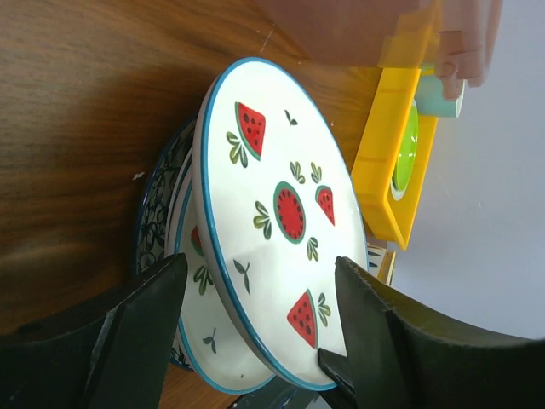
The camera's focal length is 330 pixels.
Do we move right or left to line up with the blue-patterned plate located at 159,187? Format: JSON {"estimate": "left"}
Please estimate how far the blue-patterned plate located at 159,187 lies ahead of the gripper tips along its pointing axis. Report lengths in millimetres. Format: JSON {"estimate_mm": 47}
